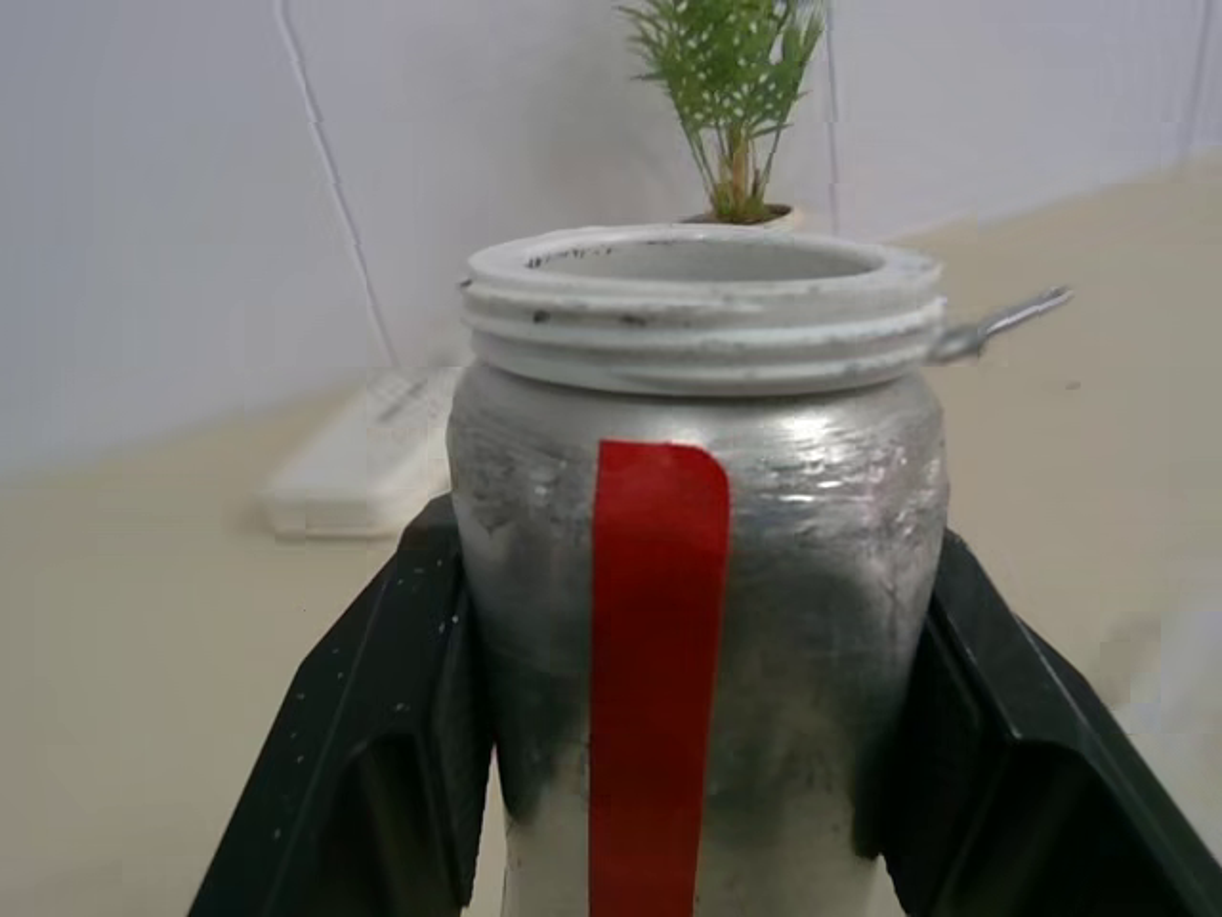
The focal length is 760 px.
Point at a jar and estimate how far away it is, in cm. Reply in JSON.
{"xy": [701, 633], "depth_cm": 5.9}
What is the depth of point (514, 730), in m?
0.070
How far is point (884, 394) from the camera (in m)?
0.062
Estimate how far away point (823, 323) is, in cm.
5.8
